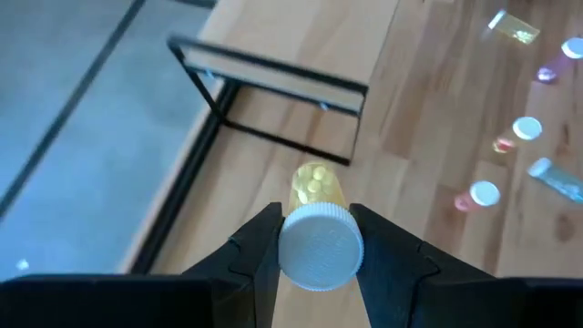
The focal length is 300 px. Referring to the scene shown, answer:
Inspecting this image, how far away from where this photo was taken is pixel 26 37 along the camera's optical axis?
1764 mm

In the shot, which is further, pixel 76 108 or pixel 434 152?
pixel 76 108

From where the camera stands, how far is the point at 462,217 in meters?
0.371

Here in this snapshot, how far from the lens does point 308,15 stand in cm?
31.6

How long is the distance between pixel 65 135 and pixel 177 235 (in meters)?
1.510

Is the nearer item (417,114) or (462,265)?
(462,265)

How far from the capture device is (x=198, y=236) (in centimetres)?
39.9

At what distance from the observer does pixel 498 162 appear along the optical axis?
1.273 ft

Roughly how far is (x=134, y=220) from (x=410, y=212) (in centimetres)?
128.1

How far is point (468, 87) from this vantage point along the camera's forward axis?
428 mm

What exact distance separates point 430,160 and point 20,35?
7.968 ft

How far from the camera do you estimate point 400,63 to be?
454 millimetres

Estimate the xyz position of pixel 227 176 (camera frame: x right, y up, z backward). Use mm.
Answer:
(-95, -14, -424)

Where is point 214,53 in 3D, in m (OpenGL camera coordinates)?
(-0.075, 0.107, -0.278)

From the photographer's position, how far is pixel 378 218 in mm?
91

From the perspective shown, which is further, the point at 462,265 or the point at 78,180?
the point at 78,180

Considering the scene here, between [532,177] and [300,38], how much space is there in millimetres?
343

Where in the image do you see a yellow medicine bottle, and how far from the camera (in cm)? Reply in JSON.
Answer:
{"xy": [315, 188], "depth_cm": 10.3}
